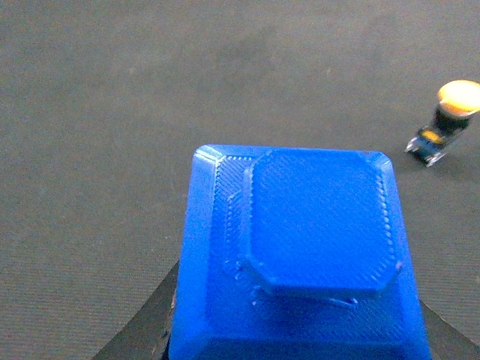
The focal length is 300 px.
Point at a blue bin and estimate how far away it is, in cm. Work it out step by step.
Pixel: (297, 270)
Edge pixels: (181, 252), (408, 252)
Size in pixels = 408 − 181 = 227 px
True size ≈ 4.5 cm
Depth = focal length × true size ÷ size in pixels = 300 × 4.5 ÷ 227 = 5.9 cm
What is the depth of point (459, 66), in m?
0.469
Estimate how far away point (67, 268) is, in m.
0.259
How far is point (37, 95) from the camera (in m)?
0.421
